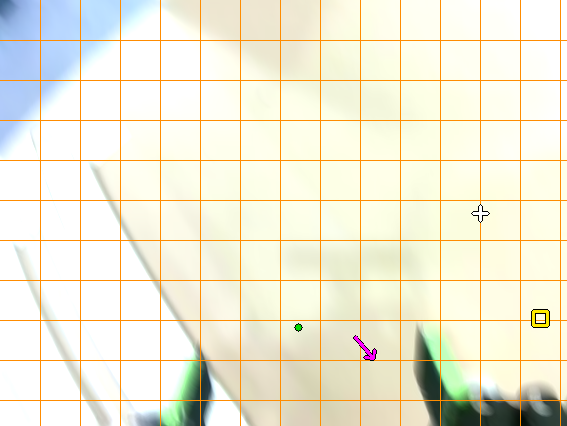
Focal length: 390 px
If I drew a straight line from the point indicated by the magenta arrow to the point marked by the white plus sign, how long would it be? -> Around 0.118 m, point to point.
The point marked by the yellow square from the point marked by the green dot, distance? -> approx 0.165 m
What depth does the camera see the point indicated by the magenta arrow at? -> It's 0.228 m away.
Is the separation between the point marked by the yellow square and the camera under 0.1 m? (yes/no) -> No.
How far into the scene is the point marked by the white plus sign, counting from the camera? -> I'd estimate 0.231 m.
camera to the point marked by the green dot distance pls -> Its depth is about 0.240 m.
